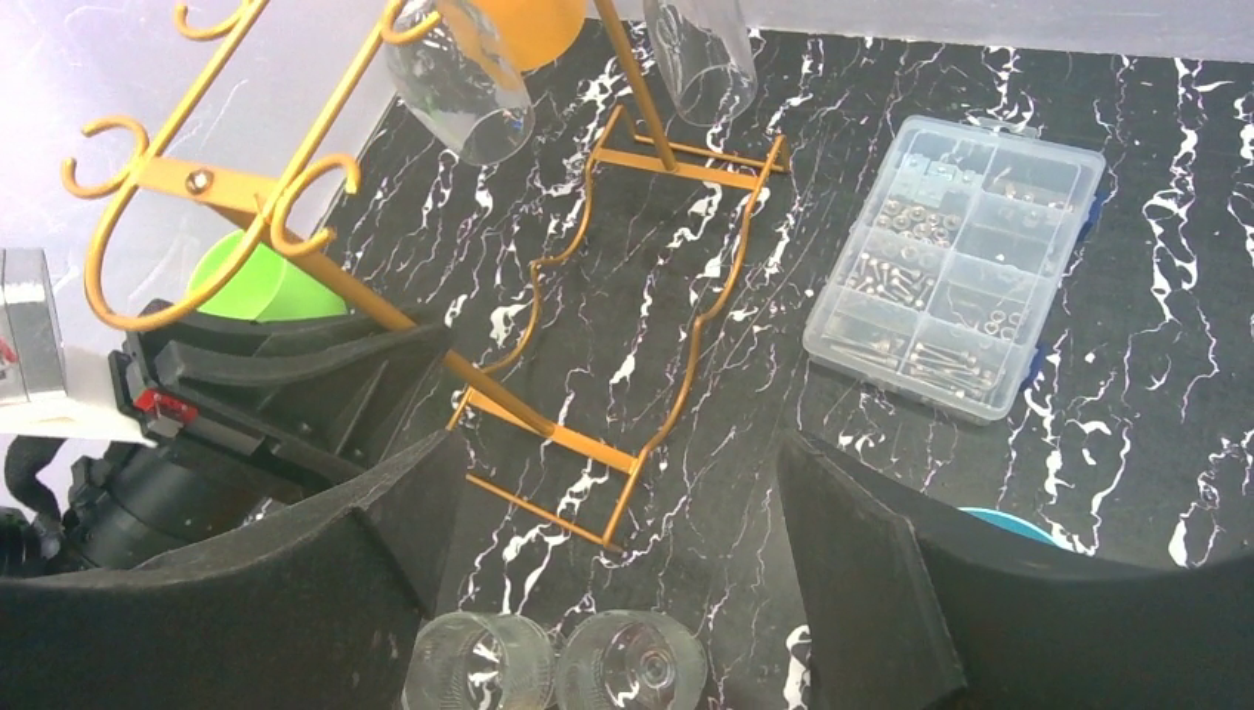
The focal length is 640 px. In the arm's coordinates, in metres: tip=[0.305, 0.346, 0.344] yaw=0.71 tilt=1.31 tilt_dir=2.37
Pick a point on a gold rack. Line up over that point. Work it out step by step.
Gold rack: at (250, 198)
Spot straight below the gripper: (758, 576)
Error right in the image: about -0.108 m
Error up in the image: about 0.084 m
Image right, in the arm's axes = (cos(yaw), sin(yaw)) = (cos(0.71), sin(0.71)) = (0.758, 0.652)
Image up, in the arm's axes = (-sin(yaw), cos(yaw)) = (-0.652, 0.758)
Move = error right * image right + error up * image up = -0.108 * (0.758, 0.652) + 0.084 * (-0.652, 0.758) = (-0.137, -0.007) m
Target = tip + move = (0.305, 0.346) + (-0.137, -0.007) = (0.168, 0.339) m
Length of the move = sqrt((-0.137)^2 + (-0.007)^2) = 0.137 m
Lined up before moving (within 0.02 m)? 0.137 >= 0.02, so no
